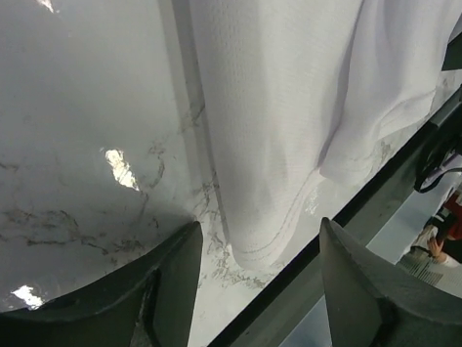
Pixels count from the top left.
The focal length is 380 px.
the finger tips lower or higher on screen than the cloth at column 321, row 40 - lower
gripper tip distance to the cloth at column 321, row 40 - 75 mm
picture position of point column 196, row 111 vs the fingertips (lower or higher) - higher
